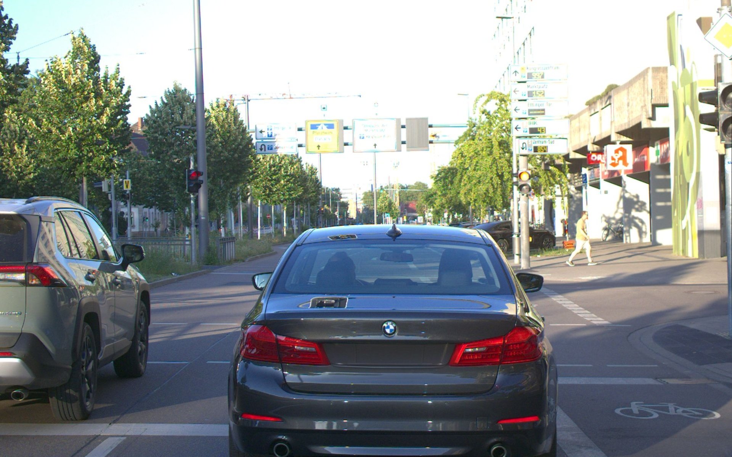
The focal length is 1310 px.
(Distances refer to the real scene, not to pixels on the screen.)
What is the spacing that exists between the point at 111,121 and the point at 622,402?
974 inches

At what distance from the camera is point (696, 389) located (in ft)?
38.1

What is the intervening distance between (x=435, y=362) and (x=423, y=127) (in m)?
68.5

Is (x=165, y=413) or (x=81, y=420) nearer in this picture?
(x=81, y=420)

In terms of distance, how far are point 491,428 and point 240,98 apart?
5680 cm

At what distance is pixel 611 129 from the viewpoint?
59295 millimetres

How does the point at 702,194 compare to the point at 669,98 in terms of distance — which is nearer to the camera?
the point at 702,194

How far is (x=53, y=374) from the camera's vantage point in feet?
28.9

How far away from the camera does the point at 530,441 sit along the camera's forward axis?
21.4 feet

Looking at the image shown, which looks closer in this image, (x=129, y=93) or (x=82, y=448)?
(x=82, y=448)

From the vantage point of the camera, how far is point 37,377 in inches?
345

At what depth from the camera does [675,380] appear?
12.5 meters

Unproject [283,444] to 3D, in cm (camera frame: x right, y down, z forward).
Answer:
(-40, 110, 658)

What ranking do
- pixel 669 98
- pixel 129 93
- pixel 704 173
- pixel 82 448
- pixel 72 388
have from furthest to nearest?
pixel 669 98, pixel 704 173, pixel 129 93, pixel 72 388, pixel 82 448

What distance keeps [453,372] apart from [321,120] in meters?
68.7

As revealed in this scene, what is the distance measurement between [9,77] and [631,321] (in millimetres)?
13095

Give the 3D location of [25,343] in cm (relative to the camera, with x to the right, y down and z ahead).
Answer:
(-223, 79, 862)

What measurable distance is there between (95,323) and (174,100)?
4252cm

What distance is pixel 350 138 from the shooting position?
74.5m

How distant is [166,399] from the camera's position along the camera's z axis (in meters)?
10.8

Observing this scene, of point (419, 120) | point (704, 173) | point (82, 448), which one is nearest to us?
point (82, 448)

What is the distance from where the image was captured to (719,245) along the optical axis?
40614mm

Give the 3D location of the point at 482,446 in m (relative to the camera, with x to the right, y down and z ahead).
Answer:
(0.58, 1.09, 6.41)
